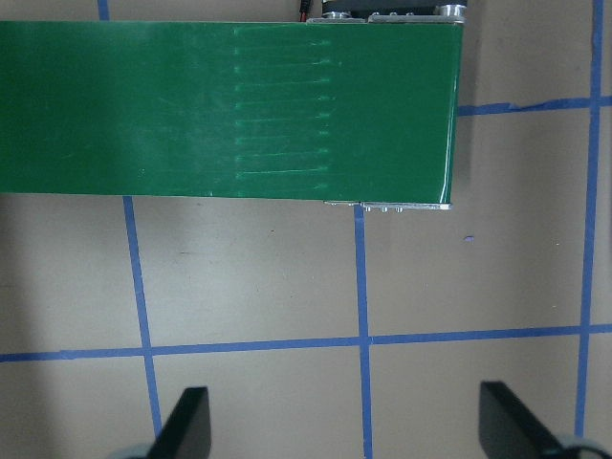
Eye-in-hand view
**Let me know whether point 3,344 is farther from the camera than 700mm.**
no

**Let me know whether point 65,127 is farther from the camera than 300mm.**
yes

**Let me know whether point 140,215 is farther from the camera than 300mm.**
yes

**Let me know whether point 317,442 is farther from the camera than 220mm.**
yes

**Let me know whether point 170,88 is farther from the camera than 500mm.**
no

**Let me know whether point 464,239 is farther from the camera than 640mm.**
no

